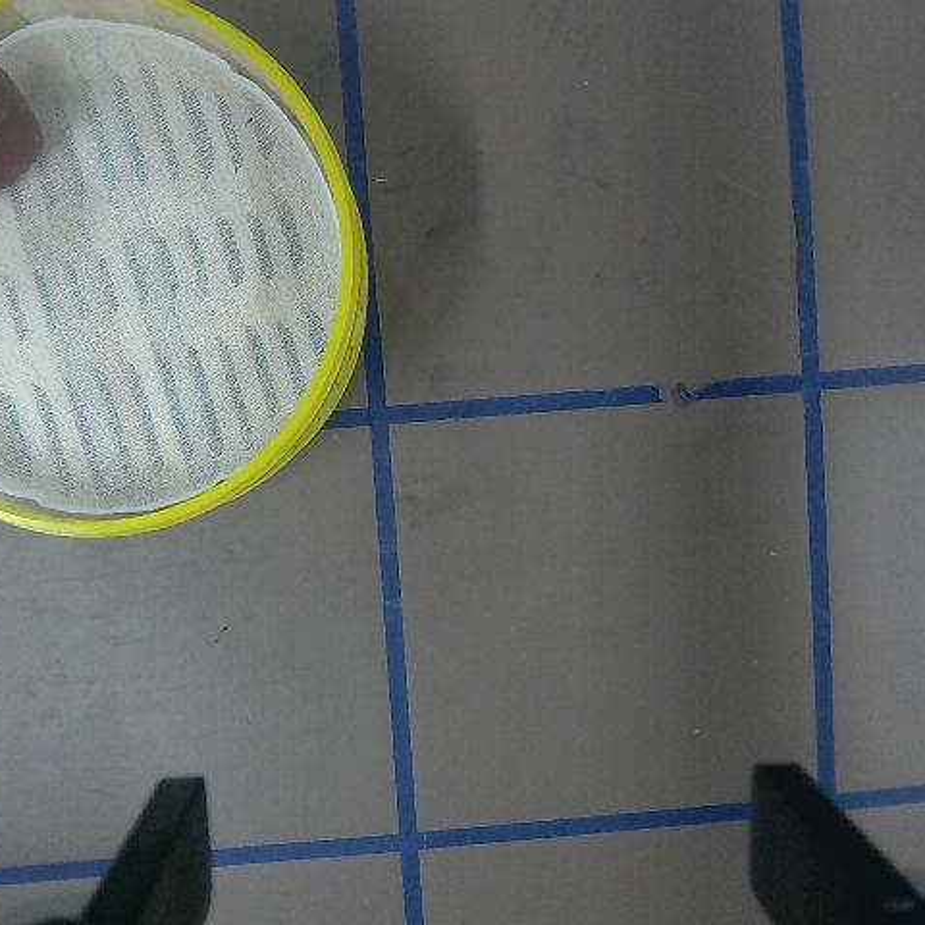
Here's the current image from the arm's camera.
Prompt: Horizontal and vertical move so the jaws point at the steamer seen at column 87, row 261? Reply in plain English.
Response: 157 mm left and 126 mm up to line up with the steamer seen at column 87, row 261.

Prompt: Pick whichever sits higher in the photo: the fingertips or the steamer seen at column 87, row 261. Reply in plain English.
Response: The steamer seen at column 87, row 261 is higher in the photo.

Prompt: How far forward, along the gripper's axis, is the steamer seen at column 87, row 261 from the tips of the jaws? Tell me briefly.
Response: Approx. 254 mm.

